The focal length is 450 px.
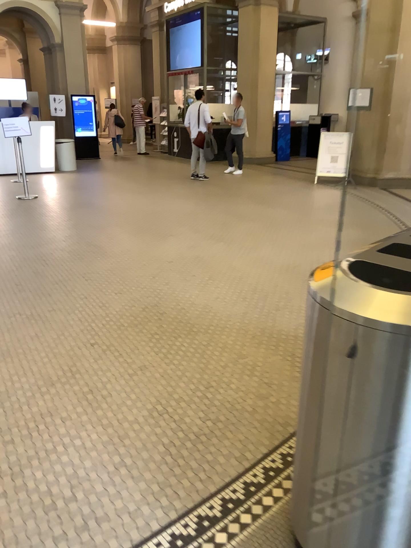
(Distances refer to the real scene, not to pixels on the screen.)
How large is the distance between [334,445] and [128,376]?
1563mm

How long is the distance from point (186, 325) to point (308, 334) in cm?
199

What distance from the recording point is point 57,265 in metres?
4.42

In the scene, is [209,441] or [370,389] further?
[209,441]

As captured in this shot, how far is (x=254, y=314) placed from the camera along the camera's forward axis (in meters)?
3.39

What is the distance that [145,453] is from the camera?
2.03 metres

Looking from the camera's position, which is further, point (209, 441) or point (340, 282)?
point (209, 441)

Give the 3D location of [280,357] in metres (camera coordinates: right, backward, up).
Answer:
(0.46, -2.82, -0.53)

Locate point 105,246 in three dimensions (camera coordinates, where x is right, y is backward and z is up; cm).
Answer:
(-111, -497, 29)

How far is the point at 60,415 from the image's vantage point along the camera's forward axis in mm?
2285

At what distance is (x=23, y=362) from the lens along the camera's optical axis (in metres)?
2.77

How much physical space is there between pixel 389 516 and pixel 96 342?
214 centimetres

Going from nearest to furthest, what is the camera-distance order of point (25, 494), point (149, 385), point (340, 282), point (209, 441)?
point (340, 282) → point (25, 494) → point (209, 441) → point (149, 385)

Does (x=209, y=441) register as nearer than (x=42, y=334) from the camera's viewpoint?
Yes

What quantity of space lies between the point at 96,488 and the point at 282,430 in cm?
89

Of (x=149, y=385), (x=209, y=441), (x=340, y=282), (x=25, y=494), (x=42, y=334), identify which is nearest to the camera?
(x=340, y=282)

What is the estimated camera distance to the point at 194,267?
4379mm

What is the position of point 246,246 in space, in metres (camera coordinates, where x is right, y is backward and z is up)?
(0.44, -4.99, 0.29)

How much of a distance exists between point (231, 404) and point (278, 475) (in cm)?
52

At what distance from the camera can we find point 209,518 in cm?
171

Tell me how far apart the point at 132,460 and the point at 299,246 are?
11.4ft

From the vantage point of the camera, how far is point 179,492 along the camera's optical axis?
1.83m

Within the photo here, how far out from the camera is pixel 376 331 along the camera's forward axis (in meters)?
1.11
